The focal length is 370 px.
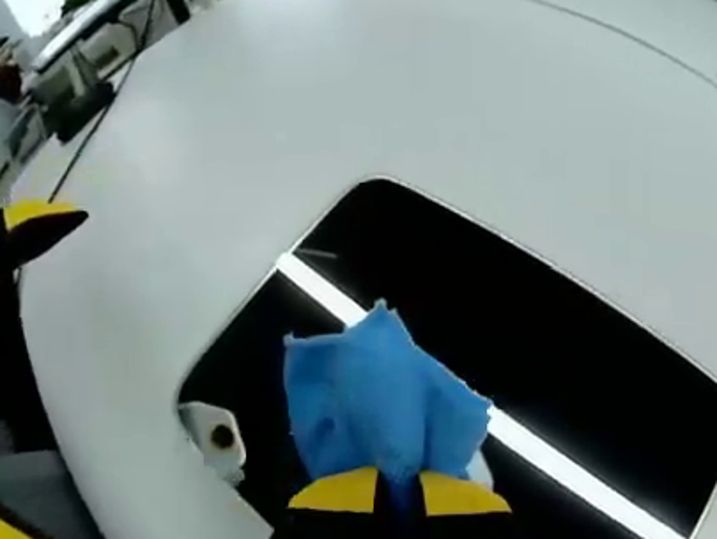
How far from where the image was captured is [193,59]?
0.364m

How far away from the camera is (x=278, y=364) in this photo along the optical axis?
15.9 cm

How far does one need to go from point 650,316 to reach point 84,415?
0.318m

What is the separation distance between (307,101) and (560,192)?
185mm

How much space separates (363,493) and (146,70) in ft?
1.784

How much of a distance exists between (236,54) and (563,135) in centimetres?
32.6

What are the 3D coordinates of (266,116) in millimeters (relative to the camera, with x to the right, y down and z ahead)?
(-70, -116, 259)

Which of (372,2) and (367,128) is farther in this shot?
(372,2)

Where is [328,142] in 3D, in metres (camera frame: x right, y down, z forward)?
(-0.020, -0.081, 0.229)

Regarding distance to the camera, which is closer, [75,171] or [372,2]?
[75,171]

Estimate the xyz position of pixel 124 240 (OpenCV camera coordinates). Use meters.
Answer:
(-0.167, -0.025, 0.230)

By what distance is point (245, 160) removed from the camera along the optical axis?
0.238 metres

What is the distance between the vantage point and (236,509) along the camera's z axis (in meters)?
0.134

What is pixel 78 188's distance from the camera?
28.9cm

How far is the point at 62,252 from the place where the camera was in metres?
0.248

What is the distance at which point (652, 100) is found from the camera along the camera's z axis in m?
0.209

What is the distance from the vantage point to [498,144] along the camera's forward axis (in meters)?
0.204

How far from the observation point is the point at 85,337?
0.649 feet

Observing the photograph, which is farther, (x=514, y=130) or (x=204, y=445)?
(x=514, y=130)

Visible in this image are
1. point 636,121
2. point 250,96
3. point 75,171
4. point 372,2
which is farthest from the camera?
point 372,2

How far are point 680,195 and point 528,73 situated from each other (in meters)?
0.143

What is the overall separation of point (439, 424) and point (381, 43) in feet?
1.001

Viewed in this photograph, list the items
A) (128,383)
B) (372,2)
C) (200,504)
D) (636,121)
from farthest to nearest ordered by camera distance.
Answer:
(372,2) → (636,121) → (128,383) → (200,504)
